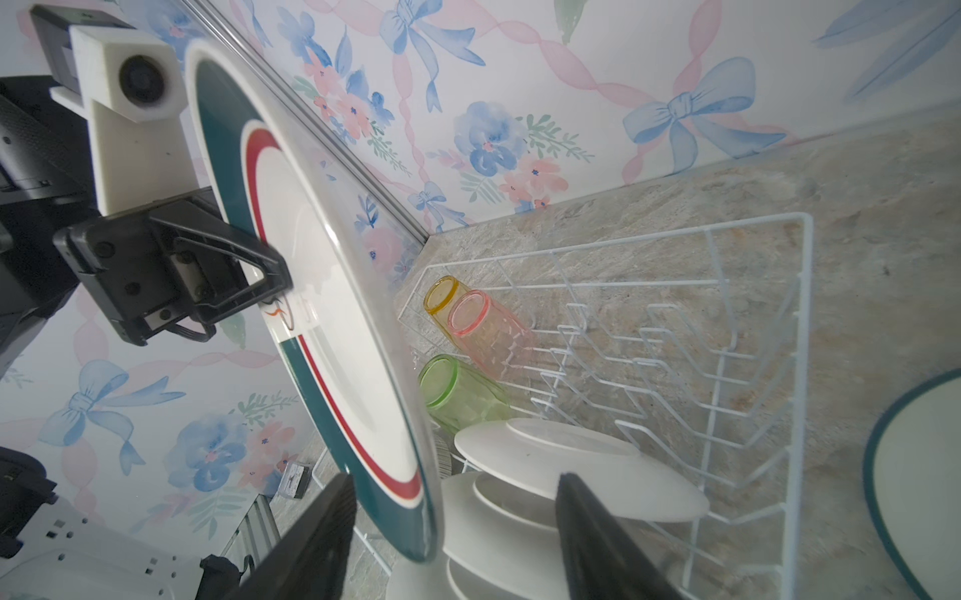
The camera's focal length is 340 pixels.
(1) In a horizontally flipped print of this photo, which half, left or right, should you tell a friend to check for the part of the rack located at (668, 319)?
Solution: left
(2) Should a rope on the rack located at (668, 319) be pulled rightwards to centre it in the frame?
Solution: no
